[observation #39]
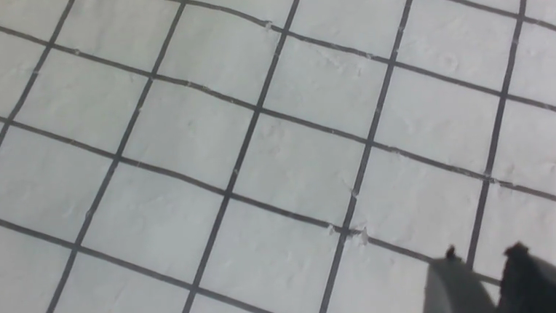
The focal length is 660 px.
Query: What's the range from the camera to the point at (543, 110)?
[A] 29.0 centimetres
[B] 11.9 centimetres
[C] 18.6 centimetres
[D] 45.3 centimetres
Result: A
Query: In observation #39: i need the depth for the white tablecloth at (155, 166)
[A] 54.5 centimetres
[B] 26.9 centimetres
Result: B
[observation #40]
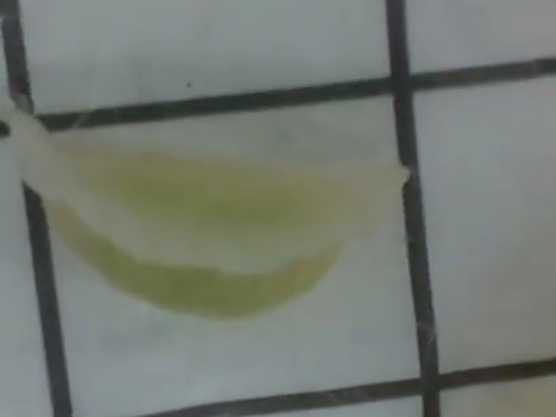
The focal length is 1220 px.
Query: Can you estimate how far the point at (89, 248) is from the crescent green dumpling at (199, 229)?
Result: 1.5 centimetres
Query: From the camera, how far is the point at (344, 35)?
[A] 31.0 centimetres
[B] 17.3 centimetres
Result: B
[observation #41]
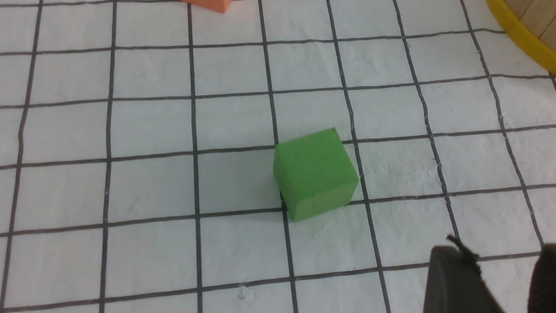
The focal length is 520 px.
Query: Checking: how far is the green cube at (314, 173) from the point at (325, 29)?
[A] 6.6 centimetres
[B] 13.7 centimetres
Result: B
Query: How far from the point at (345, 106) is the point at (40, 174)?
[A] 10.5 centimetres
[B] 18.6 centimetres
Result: B
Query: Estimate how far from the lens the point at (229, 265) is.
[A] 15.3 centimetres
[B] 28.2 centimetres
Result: B
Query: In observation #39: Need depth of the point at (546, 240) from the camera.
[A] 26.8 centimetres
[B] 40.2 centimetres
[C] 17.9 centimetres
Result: A
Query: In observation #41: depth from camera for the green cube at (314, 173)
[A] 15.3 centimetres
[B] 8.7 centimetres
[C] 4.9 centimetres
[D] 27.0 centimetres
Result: D
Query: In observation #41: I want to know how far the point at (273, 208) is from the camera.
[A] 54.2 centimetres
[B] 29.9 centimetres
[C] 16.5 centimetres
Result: B
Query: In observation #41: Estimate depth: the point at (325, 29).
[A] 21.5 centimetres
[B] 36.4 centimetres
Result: B
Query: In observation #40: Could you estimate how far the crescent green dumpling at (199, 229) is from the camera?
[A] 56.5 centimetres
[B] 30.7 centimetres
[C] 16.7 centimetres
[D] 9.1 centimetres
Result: C
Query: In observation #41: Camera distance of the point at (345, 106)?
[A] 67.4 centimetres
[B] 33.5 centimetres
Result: B
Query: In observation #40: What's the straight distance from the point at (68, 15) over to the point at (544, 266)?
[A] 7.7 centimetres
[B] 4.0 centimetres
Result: A
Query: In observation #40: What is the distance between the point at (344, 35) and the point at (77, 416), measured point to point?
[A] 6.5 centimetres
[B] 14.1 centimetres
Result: A
